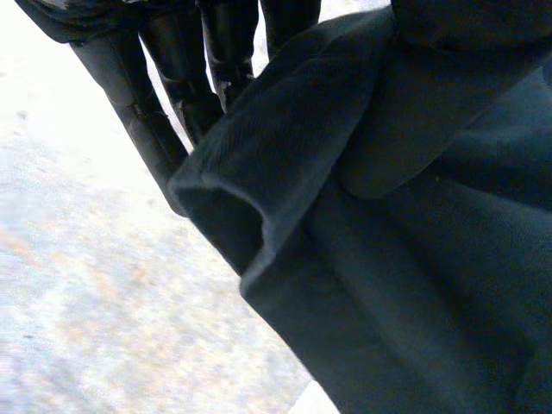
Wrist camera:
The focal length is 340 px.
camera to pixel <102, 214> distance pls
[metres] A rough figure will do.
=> 0.64
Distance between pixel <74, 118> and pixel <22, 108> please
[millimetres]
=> 90
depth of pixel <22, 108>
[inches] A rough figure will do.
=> 25
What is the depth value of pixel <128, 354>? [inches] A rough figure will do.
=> 24
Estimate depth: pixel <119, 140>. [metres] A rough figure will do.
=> 0.67
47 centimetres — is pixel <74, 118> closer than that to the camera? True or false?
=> False
